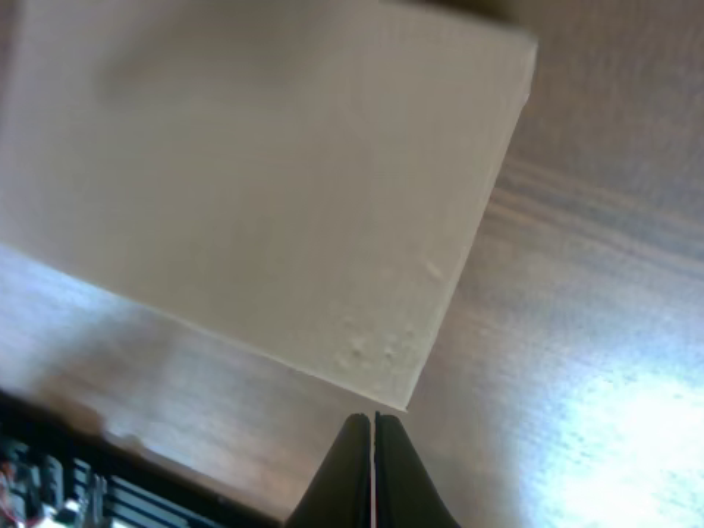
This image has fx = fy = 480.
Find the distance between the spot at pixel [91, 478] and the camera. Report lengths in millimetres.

roughly 437 mm

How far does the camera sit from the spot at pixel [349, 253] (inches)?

roughly 7.6 in

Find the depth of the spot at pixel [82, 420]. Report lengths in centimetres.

roughly 44.9 cm

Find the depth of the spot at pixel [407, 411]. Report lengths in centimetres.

roughly 33.5 cm

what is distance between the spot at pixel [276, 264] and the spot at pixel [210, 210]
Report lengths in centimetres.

roughly 3.5 cm

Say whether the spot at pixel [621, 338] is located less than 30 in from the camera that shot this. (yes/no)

yes

